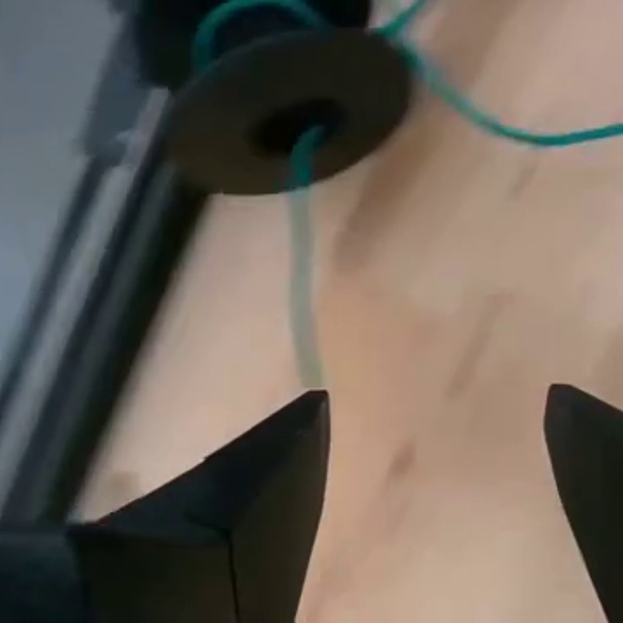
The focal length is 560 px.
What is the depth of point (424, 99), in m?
0.169
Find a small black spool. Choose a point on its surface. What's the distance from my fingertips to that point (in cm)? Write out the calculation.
Where the fingertips would meet: pixel (446, 415), depth ≈ 11.0 cm
Small black spool: pixel (295, 78), depth ≈ 13.5 cm
Ahead = object depth − fingertip depth = 13.5 − 11.0 = 2.5 cm
Right of the fingertips ≈ -3.4 cm
Down from the fingertips ≈ -7.6 cm
Total distance = √(ahead² + right² + down²) = √(2.5² + (-3.4)² + (-7.6)²) = 8.7 cm
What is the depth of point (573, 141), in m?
0.154
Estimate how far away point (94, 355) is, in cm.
18.9
